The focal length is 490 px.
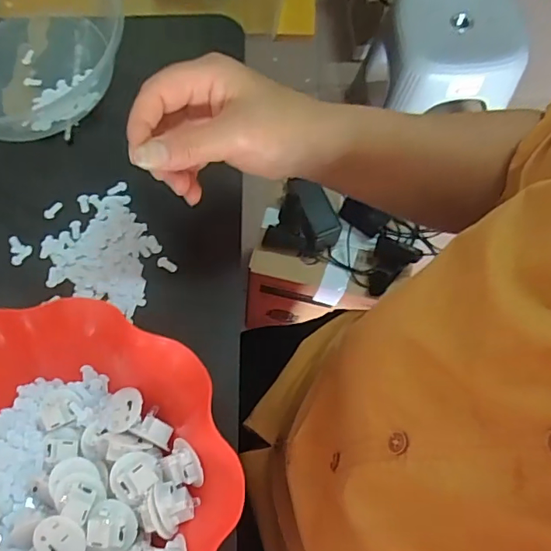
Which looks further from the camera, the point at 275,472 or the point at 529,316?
the point at 275,472

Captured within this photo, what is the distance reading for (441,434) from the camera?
24.5 centimetres

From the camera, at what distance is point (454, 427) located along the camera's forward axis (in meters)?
0.24

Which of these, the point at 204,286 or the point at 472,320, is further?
the point at 204,286

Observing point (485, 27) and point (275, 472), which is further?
point (485, 27)

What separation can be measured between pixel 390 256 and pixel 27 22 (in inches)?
25.63

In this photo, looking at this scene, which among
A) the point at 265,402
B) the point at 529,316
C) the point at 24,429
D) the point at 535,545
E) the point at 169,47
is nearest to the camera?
the point at 535,545

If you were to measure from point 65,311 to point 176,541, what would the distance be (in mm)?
162

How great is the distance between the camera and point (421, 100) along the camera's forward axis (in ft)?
3.85

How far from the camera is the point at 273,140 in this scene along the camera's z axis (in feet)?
1.05

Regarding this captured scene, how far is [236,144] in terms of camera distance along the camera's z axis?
315mm

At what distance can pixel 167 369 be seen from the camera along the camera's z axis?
0.31 metres

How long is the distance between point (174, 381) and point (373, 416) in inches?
4.93

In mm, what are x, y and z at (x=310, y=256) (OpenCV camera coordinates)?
(55, -24, 915)

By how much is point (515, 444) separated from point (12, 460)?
0.988 ft

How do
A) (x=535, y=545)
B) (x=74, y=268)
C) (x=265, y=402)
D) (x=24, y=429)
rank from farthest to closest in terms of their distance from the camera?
(x=265, y=402) → (x=74, y=268) → (x=24, y=429) → (x=535, y=545)

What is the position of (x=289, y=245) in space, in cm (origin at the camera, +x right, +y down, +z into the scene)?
(1.8, -4.4, 92.3)

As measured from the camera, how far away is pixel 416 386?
266 mm

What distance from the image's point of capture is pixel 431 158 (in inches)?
15.74

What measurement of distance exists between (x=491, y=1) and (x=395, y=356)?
1159 mm

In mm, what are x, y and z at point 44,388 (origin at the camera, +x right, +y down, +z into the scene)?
(-167, 82, 322)

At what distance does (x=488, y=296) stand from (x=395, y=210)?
0.18m

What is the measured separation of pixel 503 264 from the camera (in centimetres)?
27.2
